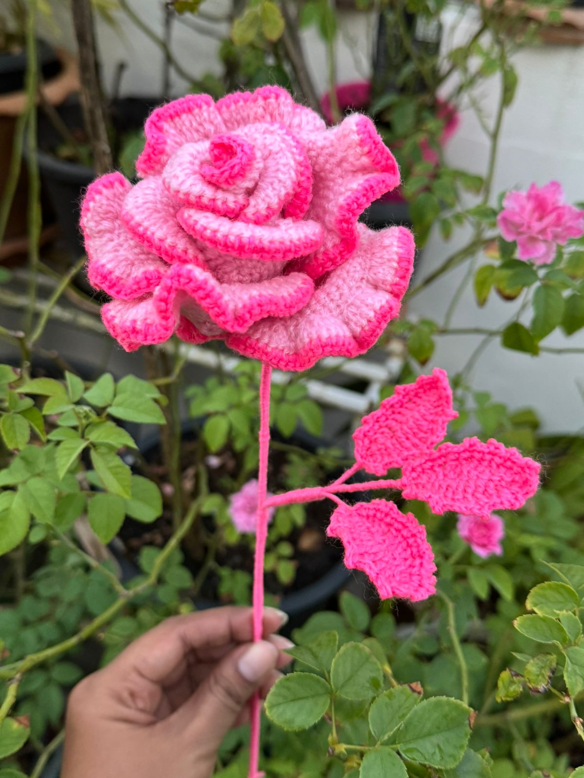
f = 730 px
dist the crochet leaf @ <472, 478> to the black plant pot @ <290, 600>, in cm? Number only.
33.1
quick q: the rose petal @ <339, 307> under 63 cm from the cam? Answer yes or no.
yes
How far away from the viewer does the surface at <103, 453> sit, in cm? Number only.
35.2
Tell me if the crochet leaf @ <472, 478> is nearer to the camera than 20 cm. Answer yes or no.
no
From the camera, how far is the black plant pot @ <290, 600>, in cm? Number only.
57.2
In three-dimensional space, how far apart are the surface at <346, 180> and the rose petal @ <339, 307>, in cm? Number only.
4.9
